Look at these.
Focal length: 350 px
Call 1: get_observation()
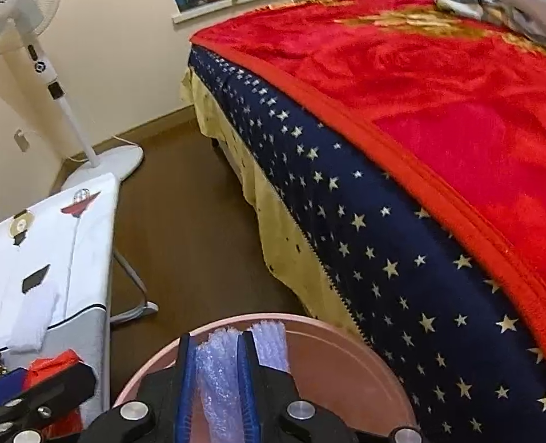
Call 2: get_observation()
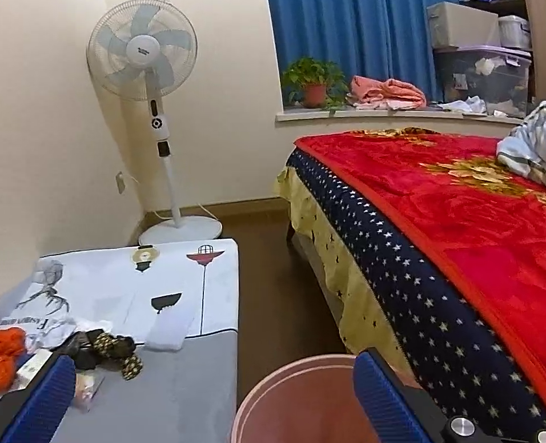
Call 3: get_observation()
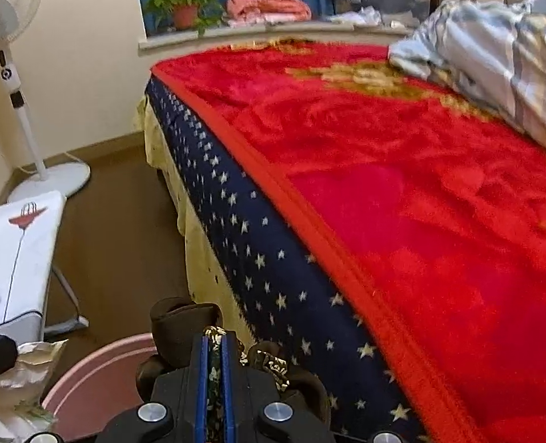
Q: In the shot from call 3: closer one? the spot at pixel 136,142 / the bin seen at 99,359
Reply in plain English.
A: Going with the bin seen at 99,359.
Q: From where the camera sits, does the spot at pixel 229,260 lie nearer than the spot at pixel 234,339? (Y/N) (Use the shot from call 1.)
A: N
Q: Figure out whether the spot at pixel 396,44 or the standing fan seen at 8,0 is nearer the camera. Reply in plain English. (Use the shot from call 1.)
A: The spot at pixel 396,44 is in front.
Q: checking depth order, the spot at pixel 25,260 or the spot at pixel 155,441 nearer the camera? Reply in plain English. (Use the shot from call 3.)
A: The spot at pixel 155,441.
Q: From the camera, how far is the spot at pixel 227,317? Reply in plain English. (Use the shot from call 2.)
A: The spot at pixel 227,317 sits about 527 mm away.
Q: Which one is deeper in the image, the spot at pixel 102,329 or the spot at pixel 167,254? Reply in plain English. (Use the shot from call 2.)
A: The spot at pixel 167,254, it's more distant.
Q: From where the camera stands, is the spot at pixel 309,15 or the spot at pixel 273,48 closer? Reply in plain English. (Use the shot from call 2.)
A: The spot at pixel 273,48 is closer.
